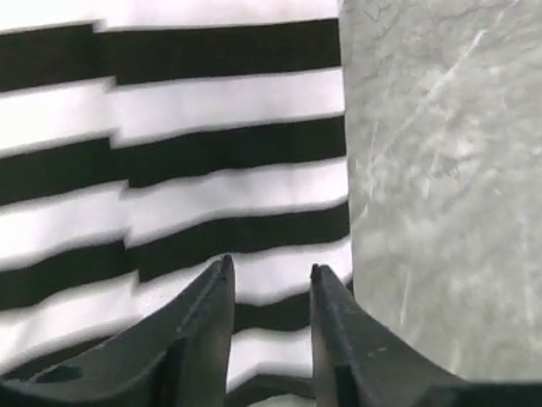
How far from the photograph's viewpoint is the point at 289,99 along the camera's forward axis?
9.23 inches

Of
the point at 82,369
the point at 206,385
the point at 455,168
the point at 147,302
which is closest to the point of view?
the point at 82,369

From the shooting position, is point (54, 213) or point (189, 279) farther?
point (189, 279)

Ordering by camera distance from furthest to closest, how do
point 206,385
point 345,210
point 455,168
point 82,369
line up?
point 455,168 > point 345,210 > point 206,385 > point 82,369

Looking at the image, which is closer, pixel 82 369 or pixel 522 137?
pixel 82 369

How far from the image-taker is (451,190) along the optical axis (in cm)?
28.7

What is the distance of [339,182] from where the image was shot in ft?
0.83

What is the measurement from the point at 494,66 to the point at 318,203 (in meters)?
0.12

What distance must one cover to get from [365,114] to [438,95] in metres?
0.04

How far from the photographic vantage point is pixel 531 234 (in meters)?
0.32

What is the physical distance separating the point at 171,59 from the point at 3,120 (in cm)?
6.2

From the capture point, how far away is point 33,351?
214 millimetres

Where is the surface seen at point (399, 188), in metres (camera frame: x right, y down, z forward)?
(0.064, -0.008, 0.271)

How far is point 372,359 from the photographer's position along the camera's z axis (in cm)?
8.2

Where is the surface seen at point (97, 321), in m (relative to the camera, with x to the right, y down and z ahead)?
(-0.069, 0.047, 0.222)

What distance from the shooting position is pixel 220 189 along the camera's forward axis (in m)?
0.23

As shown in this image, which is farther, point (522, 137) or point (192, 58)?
point (522, 137)

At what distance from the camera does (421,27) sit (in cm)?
25.4

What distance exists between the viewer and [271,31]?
22.3 centimetres

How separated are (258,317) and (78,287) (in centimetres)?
8.1

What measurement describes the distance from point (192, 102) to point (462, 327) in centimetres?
20.7

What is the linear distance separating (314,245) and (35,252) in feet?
0.39

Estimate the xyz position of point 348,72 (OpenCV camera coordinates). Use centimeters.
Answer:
(3.4, -5.8, 24.4)
